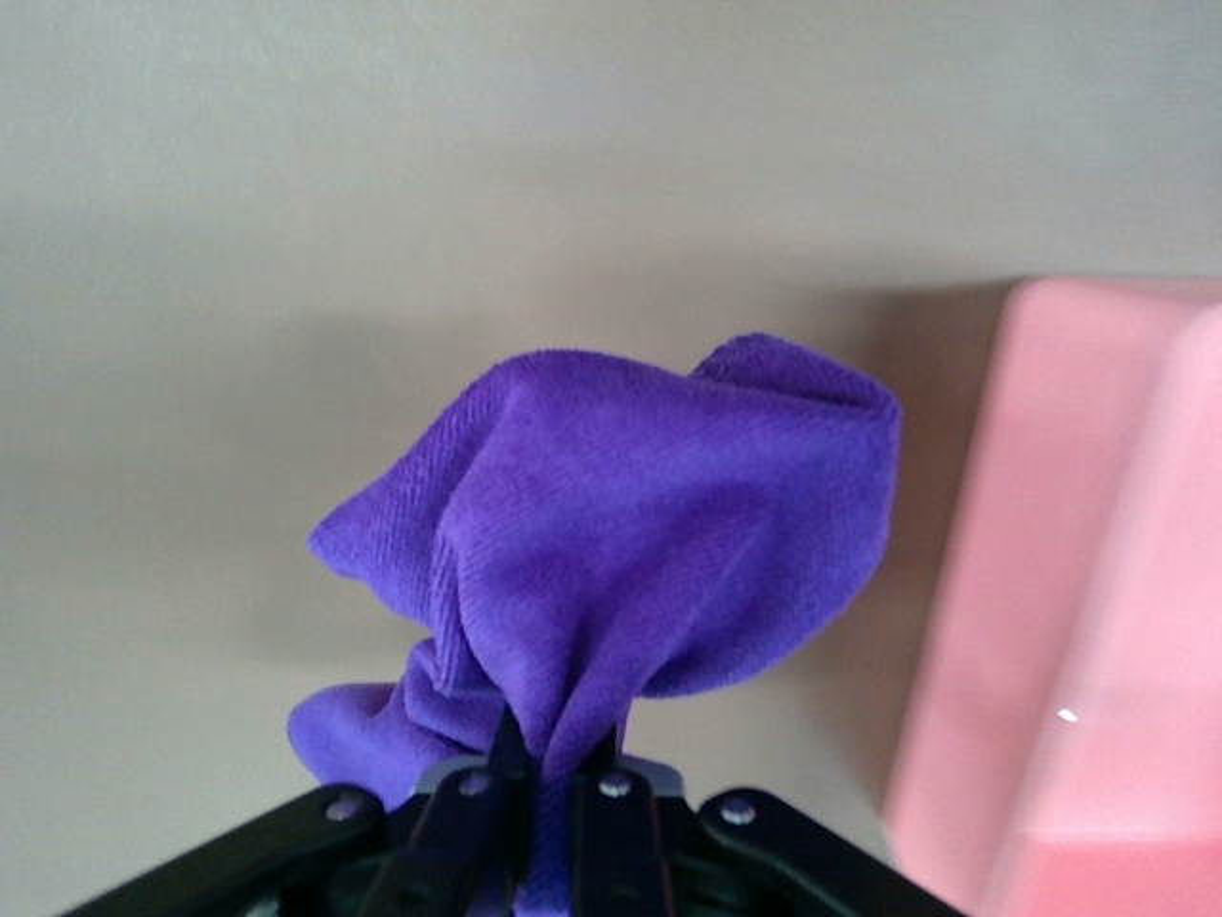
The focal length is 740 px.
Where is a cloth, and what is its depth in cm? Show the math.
Location: (608, 530)
Opposite edges: (430, 426), (714, 687)
Size in the image = sqrt((714 - 430)^2 + (687 - 426)^2) = 386 px
Real size: about 7.6 cm
Distance from the camera = focal length * real size / size in the image = 740 * 7.6 / 386 = 14.6 cm
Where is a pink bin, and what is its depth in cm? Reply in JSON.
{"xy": [1079, 463], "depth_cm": 23.7}
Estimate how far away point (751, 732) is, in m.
0.37
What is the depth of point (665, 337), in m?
0.28
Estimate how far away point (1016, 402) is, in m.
0.27
